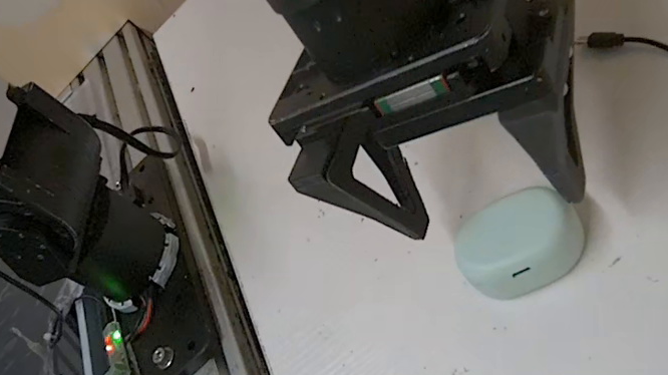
Side to side, the width of the case seen at (517, 246) is about 6 cm.
